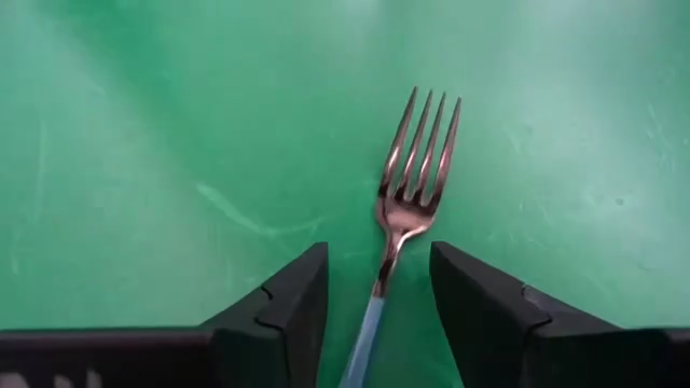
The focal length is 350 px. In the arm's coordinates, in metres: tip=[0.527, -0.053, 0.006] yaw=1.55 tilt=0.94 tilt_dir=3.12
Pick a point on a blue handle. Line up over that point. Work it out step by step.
Blue handle: at (356, 371)
Going straight down, the gripper lands at: (380, 258)
Error right in the image: about -0.008 m
Error up in the image: about -0.032 m
Image right, in the arm's axes = (cos(yaw), sin(yaw)) = (cos(1.55), sin(1.55)) = (0.021, 1.000)
Image up, in the arm's axes = (-sin(yaw), cos(yaw)) = (-1.000, 0.021)
Move = error right * image right + error up * image up = -0.008 * (0.021, 1.000) + (-0.032) * (-1.000, 0.021) = (0.032, -0.009) m
Target = tip + move = (0.527, -0.053) + (0.032, -0.009) = (0.559, -0.062) m
Distance to move = sqrt(0.032^2 + (-0.009)^2) = 0.033 m
Already lined up (within 0.02 m)? 0.033 >= 0.02, so no
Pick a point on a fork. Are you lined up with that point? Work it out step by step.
Fork: at (405, 208)
Going straight down, the gripper lands at: (380, 258)
Error right in the image: about 0.010 m
Error up in the image: about 0.016 m
Image right, in the arm's axes = (cos(yaw), sin(yaw)) = (cos(1.55), sin(1.55)) = (0.021, 1.000)
Image up, in the arm's axes = (-sin(yaw), cos(yaw)) = (-1.000, 0.021)
Move = error right * image right + error up * image up = 0.010 * (0.021, 1.000) + 0.016 * (-1.000, 0.021) = (-0.016, 0.010) m
Target = tip + move = (0.527, -0.053) + (-0.016, 0.010) = (0.511, -0.043) m
Distance to move = sqrt((-0.016)^2 + 0.010^2) = 0.019 m
Lined up (within 0.02 m)? 0.019 < 0.02, so yes
